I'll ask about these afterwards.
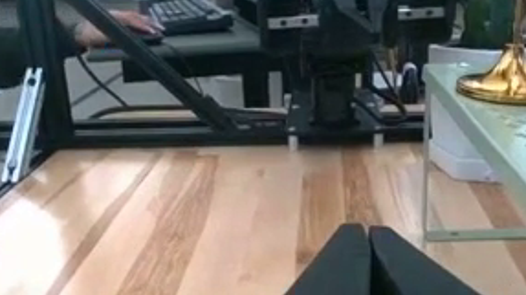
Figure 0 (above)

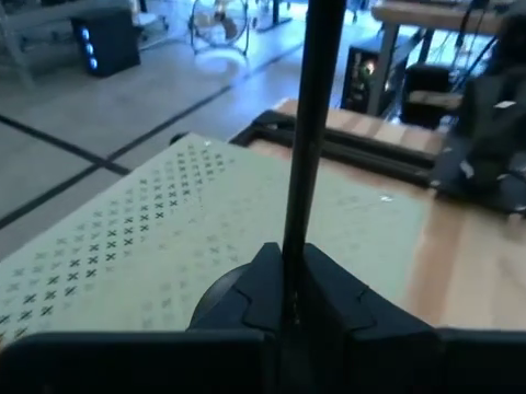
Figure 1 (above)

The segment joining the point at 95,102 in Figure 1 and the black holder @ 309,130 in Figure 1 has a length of 3362 mm.
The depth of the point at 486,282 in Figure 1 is 409 mm.
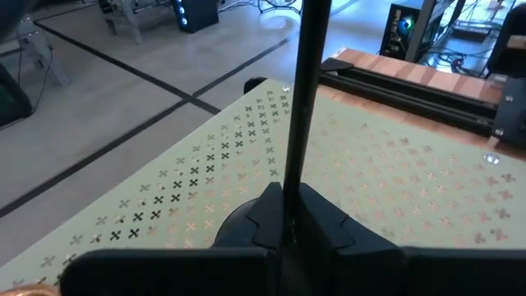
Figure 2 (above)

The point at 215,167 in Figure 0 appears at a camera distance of 694 mm.
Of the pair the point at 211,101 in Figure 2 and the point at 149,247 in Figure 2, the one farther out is the point at 211,101 in Figure 2.
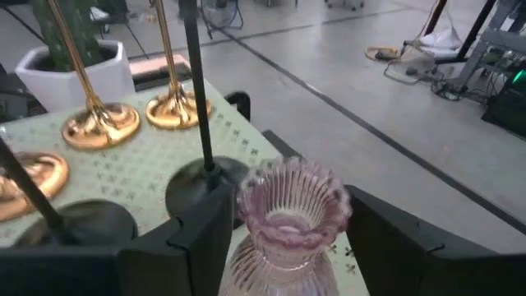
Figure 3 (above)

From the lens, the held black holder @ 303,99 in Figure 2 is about 72 mm away.
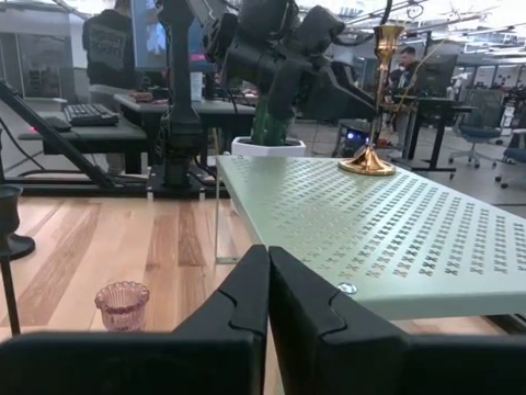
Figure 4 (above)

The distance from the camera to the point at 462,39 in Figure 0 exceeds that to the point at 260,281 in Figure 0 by 173 mm.
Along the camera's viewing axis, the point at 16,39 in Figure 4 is 3564 mm out.
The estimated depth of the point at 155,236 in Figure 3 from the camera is 65 mm.
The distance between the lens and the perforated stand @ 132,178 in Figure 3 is 207 mm.
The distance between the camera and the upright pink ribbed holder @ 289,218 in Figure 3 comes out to 99 mm.
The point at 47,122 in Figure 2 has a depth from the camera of 2190 mm.
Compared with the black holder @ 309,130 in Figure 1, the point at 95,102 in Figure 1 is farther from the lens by 2933 mm.
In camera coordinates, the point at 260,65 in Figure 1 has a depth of 3661 mm.
